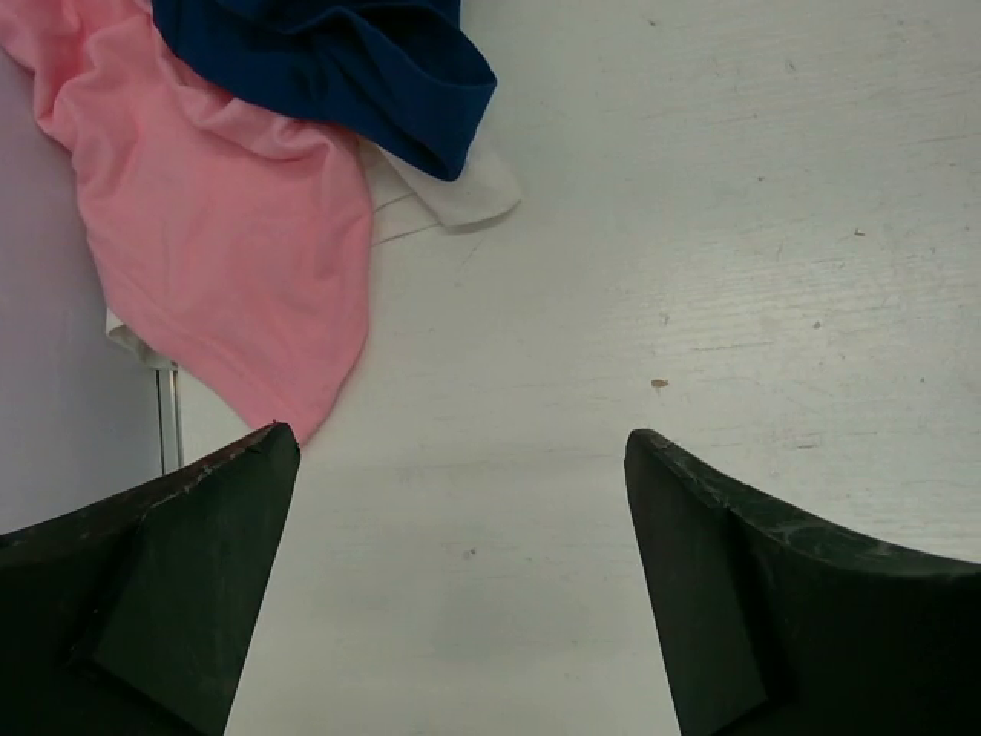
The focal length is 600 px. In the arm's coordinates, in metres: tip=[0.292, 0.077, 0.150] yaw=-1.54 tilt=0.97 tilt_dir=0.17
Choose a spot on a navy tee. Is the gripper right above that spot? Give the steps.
Navy tee: pixel (330, 62)
Going straight down, the gripper lands at: (528, 431)
Error right in the picture ~ -0.086 m
Error up in the picture ~ 0.169 m
Picture right, in the arm's axes = (cos(yaw), sin(yaw)) = (cos(-1.54), sin(-1.54)) = (0.031, -1.000)
Picture up, in the arm's axes = (-sin(yaw), cos(yaw)) = (1.000, 0.031)
Move = error right * picture right + error up * picture up = -0.086 * (0.031, -1.000) + 0.169 * (1.000, 0.031) = (0.166, 0.091) m
Goal = tip + move = (0.292, 0.077) + (0.166, 0.091) = (0.458, 0.168) m
Distance to move = sqrt(0.166**2 + 0.091**2) = 0.189 m
Lined up (within 0.02 m)? 0.189 >= 0.02, so no
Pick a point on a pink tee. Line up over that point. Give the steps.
Pink tee: pixel (230, 230)
Going straight down, the gripper lands at: (528, 431)
Error right in the picture ~ -0.149 m
Error up in the picture ~ 0.100 m
Picture right, in the arm's axes = (cos(yaw), sin(yaw)) = (cos(-1.54), sin(-1.54)) = (0.031, -1.000)
Picture up, in the arm's axes = (-sin(yaw), cos(yaw)) = (1.000, 0.031)
Move = error right * picture right + error up * picture up = -0.149 * (0.031, -1.000) + 0.100 * (1.000, 0.031) = (0.095, 0.152) m
Goal = tip + move = (0.292, 0.077) + (0.095, 0.152) = (0.387, 0.229) m
Distance to move = sqrt(0.095**2 + 0.152**2) = 0.179 m
Lined up to begin with (within 0.02 m)? 0.179 >= 0.02, so no
